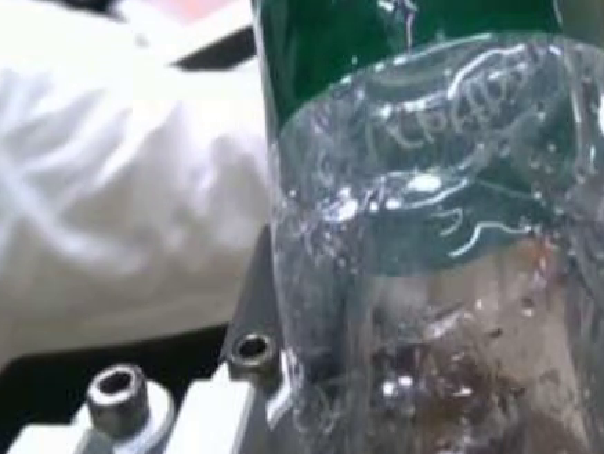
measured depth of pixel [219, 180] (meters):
0.786
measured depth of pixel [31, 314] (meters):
0.711
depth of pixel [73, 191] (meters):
0.705
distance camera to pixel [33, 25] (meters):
0.721
